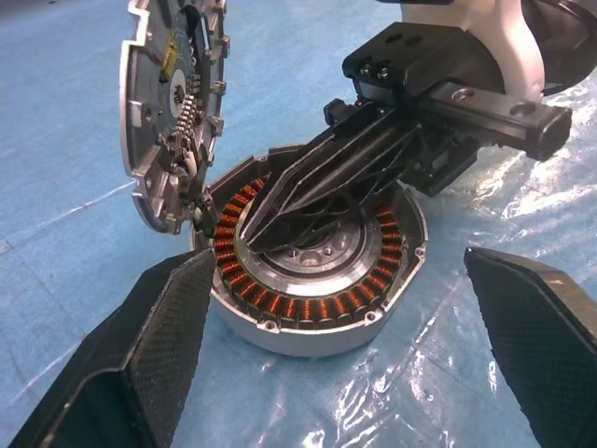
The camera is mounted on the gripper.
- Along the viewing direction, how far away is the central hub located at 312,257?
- 143 millimetres
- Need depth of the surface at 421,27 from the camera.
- 137 millimetres
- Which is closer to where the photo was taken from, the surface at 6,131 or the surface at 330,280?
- The surface at 330,280
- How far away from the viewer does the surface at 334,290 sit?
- 136 millimetres
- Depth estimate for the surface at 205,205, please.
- 148 millimetres
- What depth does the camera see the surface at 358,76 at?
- 137 millimetres
